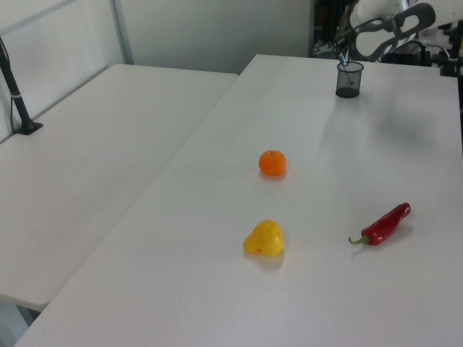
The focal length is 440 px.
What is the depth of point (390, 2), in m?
1.189
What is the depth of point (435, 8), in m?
1.030
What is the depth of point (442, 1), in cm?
101.6
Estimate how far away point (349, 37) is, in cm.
139.0
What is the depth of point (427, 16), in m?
1.041
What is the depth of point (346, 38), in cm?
140.1
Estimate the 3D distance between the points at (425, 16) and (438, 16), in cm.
3.0
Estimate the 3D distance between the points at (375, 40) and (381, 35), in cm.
2.4
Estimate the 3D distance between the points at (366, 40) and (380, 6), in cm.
10.8
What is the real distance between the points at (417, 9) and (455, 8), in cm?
8.4
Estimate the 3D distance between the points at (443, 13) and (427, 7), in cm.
3.8
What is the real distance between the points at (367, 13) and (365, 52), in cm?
13.1
